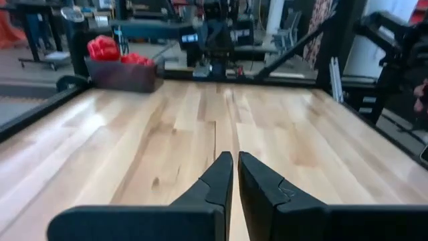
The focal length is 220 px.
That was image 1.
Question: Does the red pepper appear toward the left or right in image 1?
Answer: left

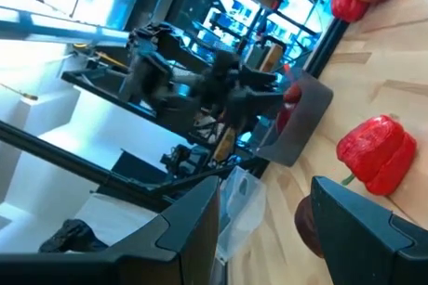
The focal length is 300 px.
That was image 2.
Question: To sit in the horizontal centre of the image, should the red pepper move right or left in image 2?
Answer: left

